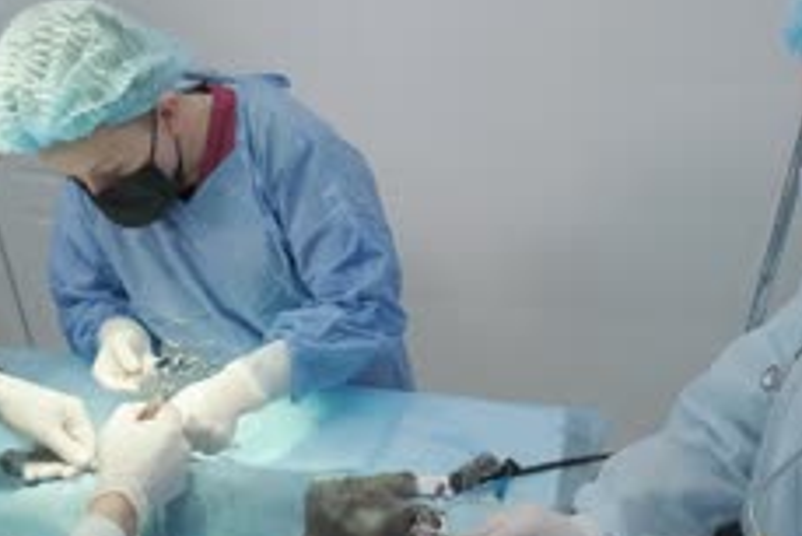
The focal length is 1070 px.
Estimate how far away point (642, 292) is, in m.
1.83
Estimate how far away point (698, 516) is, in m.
1.08
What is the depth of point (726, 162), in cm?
164.9
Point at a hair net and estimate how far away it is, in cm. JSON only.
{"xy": [71, 75], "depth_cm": 119.5}
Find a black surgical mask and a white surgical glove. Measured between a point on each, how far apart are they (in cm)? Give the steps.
Black surgical mask: at (141, 190), depth: about 131.5 cm
White surgical glove: at (8, 404), depth: about 130.5 cm
Gap in the image plane: about 30.8 cm
Depth gap = 131.5 - 130.5 = 1.0 cm
Total distance = sqrt(gap in the image plane^2 + depth gap^2) = sqrt(30.8^2 + 1.0^2) = 30.8 cm
